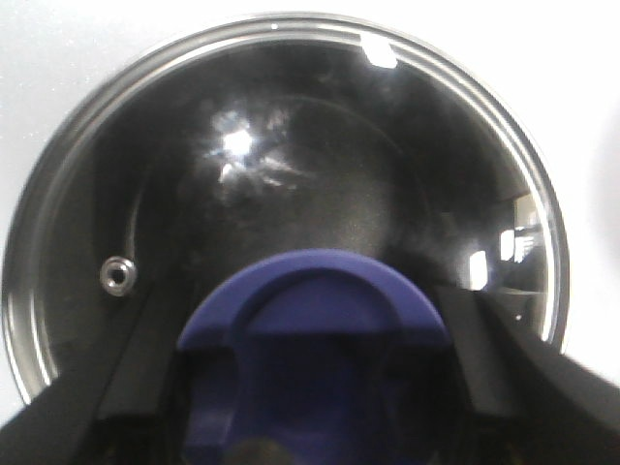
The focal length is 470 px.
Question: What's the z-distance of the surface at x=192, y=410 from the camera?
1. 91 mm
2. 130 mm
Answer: 1.

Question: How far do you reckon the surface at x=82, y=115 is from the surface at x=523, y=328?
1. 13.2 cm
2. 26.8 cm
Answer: 1.

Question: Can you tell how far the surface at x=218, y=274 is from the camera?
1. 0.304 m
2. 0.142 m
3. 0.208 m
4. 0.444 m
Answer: 3.

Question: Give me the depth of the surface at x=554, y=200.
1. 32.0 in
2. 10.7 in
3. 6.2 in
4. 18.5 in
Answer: 3.

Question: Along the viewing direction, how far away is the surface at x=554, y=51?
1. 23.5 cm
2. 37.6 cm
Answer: 1.

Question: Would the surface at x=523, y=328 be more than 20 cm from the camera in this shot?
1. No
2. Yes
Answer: 1.

